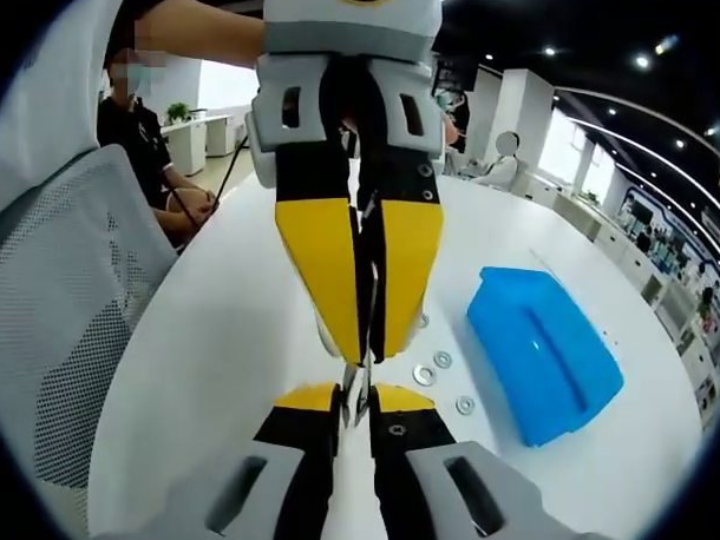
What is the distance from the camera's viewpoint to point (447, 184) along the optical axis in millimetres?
656

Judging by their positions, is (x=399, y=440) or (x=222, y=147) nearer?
(x=399, y=440)

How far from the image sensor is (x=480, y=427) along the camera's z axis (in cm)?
13.9

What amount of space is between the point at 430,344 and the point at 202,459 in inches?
7.53

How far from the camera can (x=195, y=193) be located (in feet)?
2.083

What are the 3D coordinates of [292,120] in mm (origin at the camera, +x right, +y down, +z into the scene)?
(-23, -51, 72)

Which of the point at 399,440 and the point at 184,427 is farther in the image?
the point at 184,427

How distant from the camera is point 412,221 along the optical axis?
0.071m

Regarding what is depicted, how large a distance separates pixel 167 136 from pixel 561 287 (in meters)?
3.721

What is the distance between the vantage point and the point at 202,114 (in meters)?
2.994

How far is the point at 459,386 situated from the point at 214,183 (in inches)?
117.24

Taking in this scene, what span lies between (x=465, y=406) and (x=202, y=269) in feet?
0.890

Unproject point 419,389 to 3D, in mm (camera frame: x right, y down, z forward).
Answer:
(43, 87, 163)

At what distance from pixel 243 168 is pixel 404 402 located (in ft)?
11.234

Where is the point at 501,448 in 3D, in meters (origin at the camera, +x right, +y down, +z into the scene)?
(0.102, 0.129, 0.124)

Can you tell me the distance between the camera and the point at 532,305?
24.9cm

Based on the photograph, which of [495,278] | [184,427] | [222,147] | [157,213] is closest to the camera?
[184,427]

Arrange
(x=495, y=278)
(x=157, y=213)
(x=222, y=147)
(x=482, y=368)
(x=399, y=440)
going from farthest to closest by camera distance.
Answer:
(x=222, y=147) > (x=157, y=213) > (x=495, y=278) > (x=482, y=368) > (x=399, y=440)

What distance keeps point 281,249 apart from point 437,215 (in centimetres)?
22.9

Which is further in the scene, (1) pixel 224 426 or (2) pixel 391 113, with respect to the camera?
(1) pixel 224 426

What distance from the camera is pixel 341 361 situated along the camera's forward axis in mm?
174

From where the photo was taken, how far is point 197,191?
646 mm

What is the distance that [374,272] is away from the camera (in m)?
0.071
